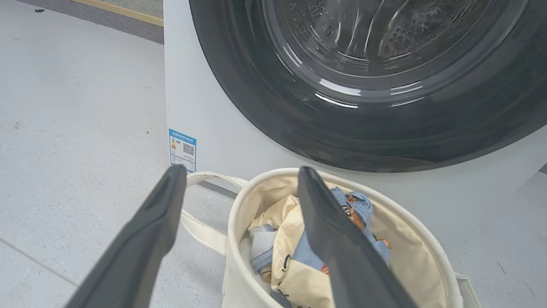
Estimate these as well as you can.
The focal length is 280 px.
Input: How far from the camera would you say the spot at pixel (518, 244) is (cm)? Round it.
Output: 76 cm
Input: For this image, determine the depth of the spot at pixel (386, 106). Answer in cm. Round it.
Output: 42 cm
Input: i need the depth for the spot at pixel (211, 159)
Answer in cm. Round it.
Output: 61 cm
